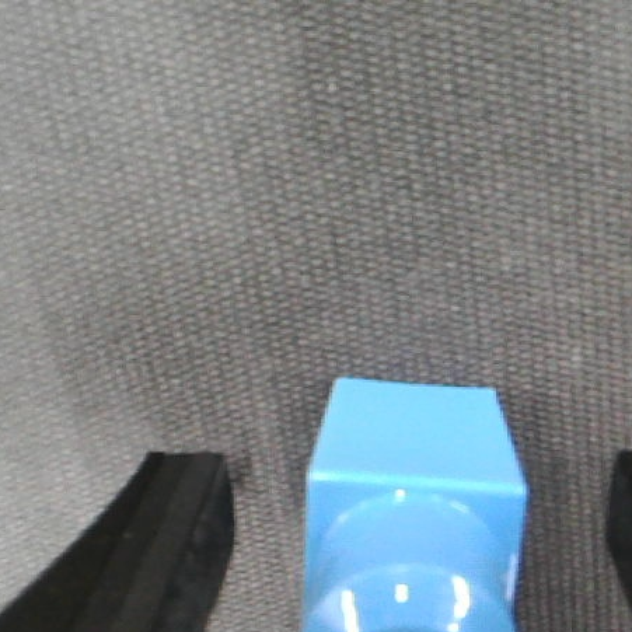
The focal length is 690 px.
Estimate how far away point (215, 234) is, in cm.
12.6
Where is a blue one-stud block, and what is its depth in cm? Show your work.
Location: (411, 533)
Edges: (304, 524), (523, 532)
Size in pixels = √((523 - 304)² + (532 - 524)²) = 219 px
Actual size ≈ 3.1 cm
Depth = focal length · actual size / size in pixels = 690 · 3.1 / 219 = 9.8 cm
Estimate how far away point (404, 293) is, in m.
0.13
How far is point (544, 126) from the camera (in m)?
0.12
